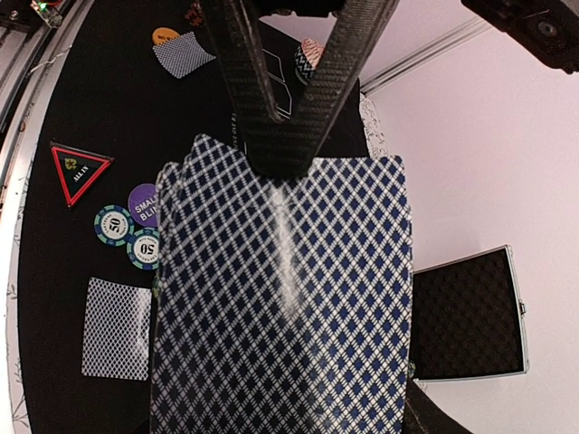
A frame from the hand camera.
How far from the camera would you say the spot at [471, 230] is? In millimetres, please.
567 mm
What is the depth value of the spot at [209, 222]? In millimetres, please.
66 mm
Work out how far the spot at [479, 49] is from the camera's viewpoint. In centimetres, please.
57.8 cm
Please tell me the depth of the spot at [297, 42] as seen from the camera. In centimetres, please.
60.7 cm
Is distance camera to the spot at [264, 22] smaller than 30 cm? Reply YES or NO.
NO
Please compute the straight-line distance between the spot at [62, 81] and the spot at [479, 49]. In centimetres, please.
82.3 cm
